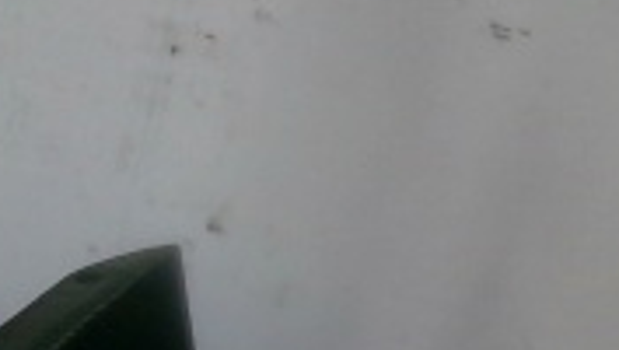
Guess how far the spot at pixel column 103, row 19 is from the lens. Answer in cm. 35.4
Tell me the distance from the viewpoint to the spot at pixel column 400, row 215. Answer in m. 0.311
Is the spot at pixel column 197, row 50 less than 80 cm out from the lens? Yes.
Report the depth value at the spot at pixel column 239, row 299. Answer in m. 0.334
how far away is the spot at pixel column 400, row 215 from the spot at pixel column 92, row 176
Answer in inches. 5.4
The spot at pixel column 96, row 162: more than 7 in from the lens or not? Yes.
